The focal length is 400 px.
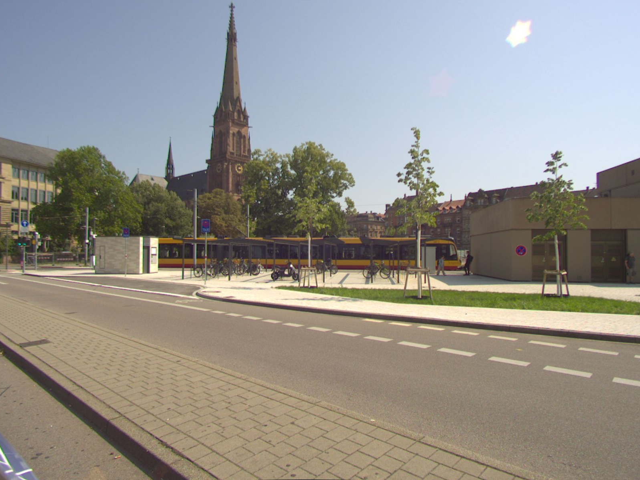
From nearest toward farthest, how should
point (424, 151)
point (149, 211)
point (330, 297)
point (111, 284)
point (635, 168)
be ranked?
point (424, 151) < point (330, 297) < point (111, 284) < point (635, 168) < point (149, 211)

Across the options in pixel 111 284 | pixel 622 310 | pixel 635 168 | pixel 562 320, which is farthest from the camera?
pixel 635 168

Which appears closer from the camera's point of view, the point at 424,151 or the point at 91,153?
the point at 424,151

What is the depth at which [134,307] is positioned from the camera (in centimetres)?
1163

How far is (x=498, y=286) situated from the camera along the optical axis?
21.1 m

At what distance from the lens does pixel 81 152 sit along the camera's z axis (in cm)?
7058

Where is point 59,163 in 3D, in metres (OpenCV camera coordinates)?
(-47.33, -13.56, 71.03)

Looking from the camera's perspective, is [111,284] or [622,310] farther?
[111,284]

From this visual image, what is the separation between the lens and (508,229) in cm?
2292

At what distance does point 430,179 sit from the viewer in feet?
46.6

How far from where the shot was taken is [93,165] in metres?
70.4

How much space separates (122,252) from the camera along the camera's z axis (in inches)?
1178

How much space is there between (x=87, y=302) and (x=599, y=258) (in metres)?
24.8

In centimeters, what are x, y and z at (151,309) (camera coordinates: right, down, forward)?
(-478, 191, 1118)

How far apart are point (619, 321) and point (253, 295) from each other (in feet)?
36.8

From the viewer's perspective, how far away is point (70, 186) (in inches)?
2686

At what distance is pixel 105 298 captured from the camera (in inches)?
582

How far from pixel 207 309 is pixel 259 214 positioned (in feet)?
197

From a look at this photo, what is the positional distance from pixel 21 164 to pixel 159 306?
86698 millimetres

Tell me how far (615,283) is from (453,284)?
26.9ft

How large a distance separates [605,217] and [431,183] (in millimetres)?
13545

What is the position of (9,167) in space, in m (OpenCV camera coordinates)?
(-60.16, -13.67, 75.50)

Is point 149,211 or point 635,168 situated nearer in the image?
point 635,168
